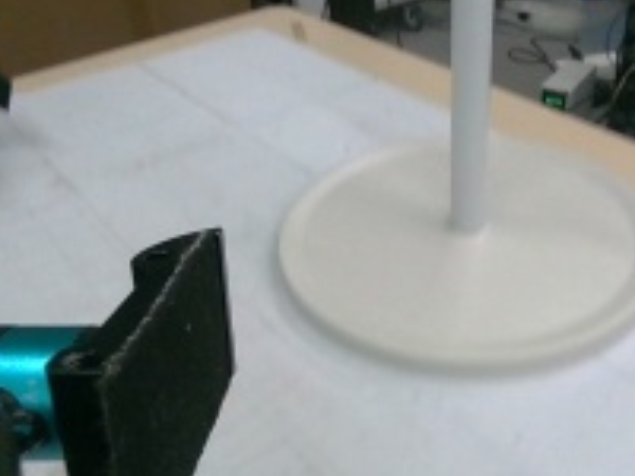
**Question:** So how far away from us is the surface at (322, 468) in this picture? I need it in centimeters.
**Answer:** It's roughly 27.3 cm from the lens.

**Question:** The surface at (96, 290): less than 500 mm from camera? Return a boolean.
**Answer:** true

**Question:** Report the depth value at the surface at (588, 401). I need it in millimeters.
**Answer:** Depth: 283 mm.

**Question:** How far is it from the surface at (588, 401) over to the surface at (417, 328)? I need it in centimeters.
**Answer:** Just about 8.2 cm.

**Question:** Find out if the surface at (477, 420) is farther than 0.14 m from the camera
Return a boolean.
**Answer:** true

